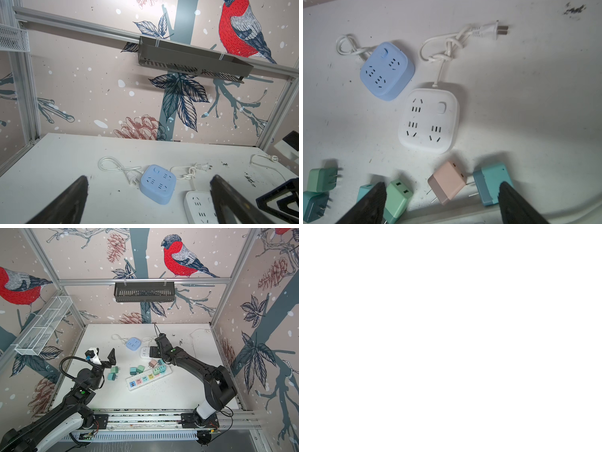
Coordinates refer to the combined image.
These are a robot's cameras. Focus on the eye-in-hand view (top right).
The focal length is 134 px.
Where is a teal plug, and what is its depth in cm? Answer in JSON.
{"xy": [490, 182], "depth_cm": 17.7}
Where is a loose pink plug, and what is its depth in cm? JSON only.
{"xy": [447, 184], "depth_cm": 19.2}
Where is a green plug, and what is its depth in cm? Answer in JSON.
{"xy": [397, 198], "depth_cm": 20.9}
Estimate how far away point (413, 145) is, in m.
0.215
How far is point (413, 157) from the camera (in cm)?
24.3
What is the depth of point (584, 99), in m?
0.188
